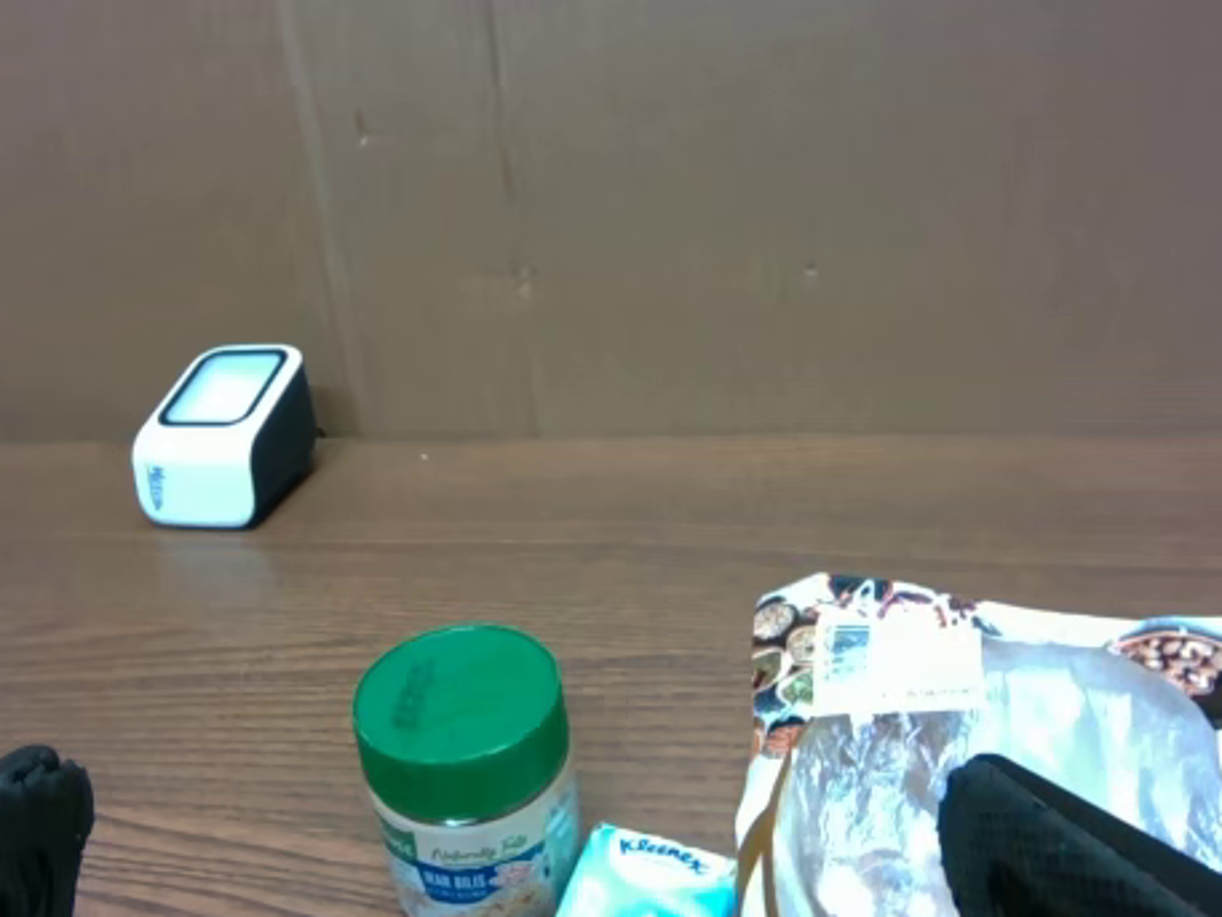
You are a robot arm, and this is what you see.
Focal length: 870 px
### Would getting the white scanner to the green-lidded jar involve moving it closer to the camera or farther from the camera?
Closer

### Which way must the printed snack bag at 865,650 move to reach the white scanner, left or right?
Left

### From the camera's view, to reach the teal tissue pack, which way must the printed snack bag at 865,650 travel horizontally?
Left

### Is the width of the white scanner under 0.07 m? True or false?
False

